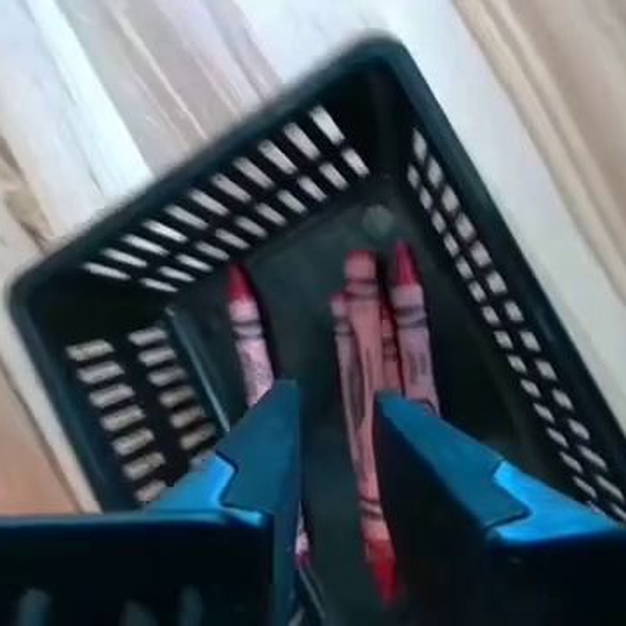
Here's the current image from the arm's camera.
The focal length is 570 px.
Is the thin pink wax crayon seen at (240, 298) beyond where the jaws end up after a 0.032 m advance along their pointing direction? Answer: Yep
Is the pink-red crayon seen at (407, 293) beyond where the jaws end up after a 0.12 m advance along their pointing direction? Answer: Nope
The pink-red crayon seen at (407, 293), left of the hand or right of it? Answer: Right, no doubt.
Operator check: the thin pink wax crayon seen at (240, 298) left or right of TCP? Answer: Left, I think.
